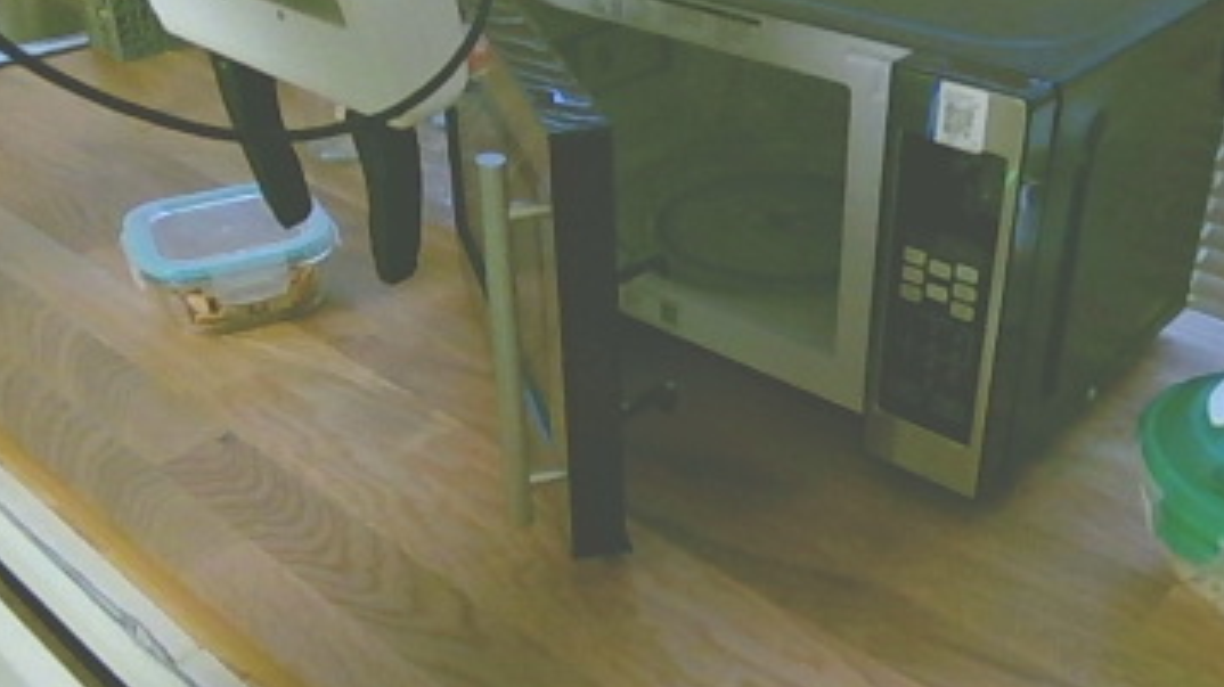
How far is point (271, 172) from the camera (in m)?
0.672
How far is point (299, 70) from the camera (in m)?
0.586
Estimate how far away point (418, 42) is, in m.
0.538
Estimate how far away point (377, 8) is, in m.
0.522
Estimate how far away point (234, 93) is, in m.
0.653
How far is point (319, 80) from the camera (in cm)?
57.8
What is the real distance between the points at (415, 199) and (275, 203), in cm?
9.9
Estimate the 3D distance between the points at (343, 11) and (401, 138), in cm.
6.8
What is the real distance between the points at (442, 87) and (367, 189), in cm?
8.0
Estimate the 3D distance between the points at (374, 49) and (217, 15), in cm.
12.5
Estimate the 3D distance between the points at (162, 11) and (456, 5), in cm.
18.6
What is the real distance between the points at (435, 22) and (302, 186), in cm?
18.1
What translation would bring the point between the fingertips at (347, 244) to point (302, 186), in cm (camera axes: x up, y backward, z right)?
3.0, -1.7, -2.6
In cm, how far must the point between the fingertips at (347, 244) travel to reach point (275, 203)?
4.4
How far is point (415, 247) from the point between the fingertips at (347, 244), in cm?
5.2
